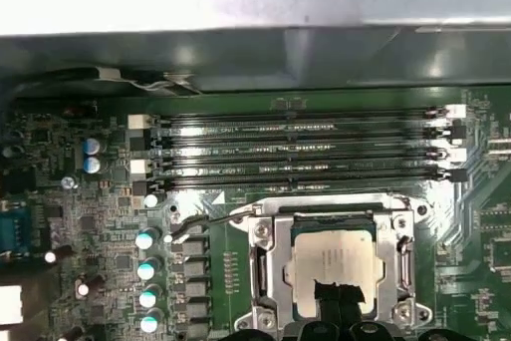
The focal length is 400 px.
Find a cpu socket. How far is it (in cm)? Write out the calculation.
Pixel: (351, 239)
Edges: (250, 267), (413, 259)
Apparent size = √((413 − 250)² + (267 − 259)²) = 163 px
Real size ≈ 8.3 cm
Distance from the camera = focal length × real size ÷ apparent size = 400 × 8.3 ÷ 163 = 20.4 cm
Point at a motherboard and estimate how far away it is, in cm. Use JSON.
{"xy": [176, 222], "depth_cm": 20.0}
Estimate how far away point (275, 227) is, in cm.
19.5
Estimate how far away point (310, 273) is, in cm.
19.7
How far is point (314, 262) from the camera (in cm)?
19.7
